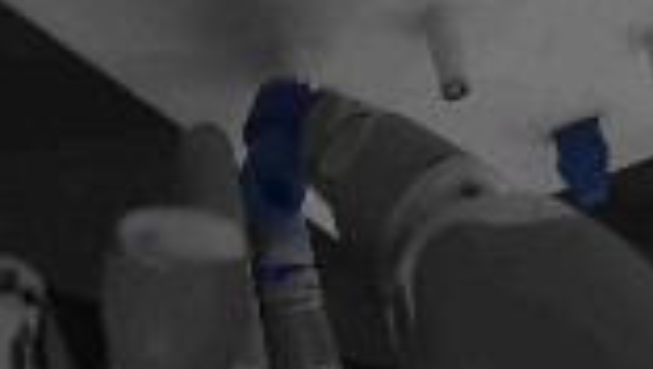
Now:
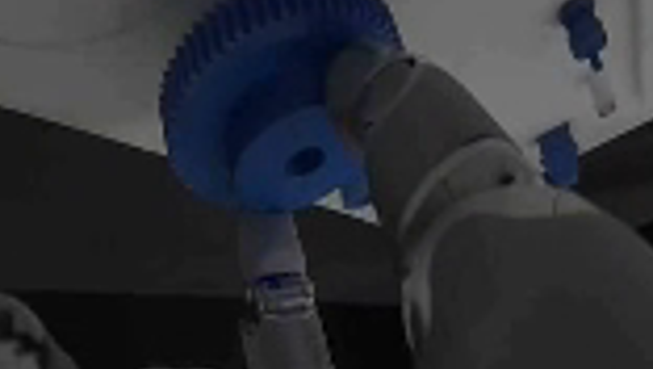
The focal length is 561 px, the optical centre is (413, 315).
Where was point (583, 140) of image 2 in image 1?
[617, 147]
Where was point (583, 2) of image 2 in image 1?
out of view
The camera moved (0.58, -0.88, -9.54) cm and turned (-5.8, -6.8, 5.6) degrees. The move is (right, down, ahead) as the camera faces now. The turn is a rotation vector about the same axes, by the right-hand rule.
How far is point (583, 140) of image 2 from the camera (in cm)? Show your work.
Same point in image 1: (617, 147)
Lens distortion: too large to triangulate
Depth ≈ 31.7 cm
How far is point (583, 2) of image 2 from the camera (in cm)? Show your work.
Same point in image 1: out of view, so can't triangulate
Depth ≈ 17.9 cm
